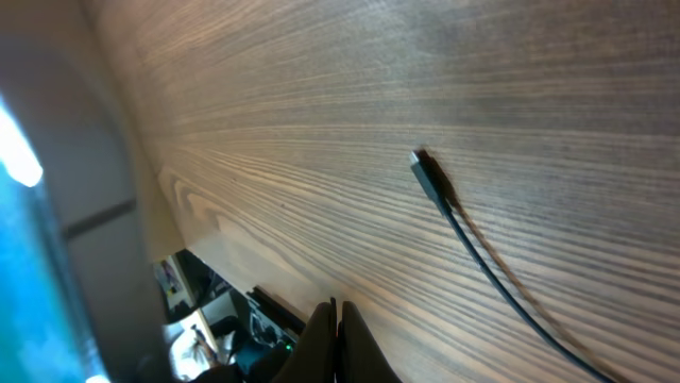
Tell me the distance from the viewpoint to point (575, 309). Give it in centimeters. Approximately 16.4 centimeters.
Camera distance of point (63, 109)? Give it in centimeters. Depth: 65.5 centimeters.
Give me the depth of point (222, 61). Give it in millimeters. Around 328 millimeters.
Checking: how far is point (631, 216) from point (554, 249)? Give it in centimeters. It comes to 3.6 centimeters.
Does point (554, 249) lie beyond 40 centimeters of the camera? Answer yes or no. no
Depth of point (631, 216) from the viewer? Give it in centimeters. 13.3 centimeters.
